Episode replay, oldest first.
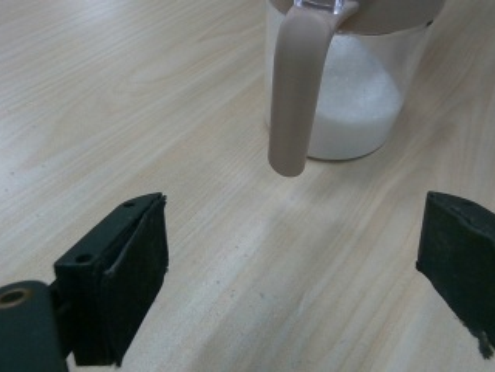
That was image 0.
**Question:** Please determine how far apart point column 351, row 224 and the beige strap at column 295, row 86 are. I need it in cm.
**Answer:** 7.9 cm

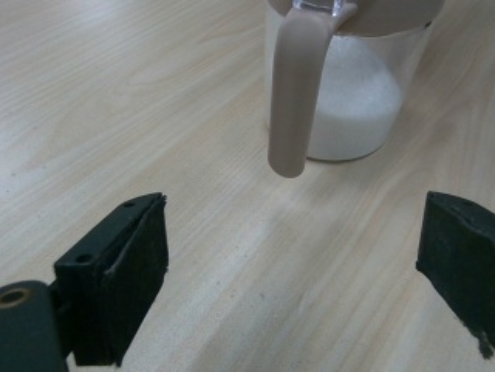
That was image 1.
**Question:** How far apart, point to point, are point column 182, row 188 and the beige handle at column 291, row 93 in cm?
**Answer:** 8.6 cm

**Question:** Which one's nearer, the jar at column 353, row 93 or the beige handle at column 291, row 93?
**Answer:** the beige handle

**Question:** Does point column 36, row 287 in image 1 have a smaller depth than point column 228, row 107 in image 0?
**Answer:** yes

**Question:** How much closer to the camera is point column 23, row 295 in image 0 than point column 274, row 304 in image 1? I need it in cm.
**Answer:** 7.8 cm

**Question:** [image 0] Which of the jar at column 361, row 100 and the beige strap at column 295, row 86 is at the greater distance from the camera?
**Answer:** the jar

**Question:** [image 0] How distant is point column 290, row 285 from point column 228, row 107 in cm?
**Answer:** 12.5 cm

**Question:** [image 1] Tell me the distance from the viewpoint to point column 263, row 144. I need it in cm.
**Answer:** 20.1 cm

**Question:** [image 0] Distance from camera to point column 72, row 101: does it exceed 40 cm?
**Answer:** no

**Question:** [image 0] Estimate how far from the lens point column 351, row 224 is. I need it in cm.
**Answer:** 16.4 cm

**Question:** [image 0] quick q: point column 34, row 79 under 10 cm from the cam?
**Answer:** no

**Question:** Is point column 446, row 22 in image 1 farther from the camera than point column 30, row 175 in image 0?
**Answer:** yes

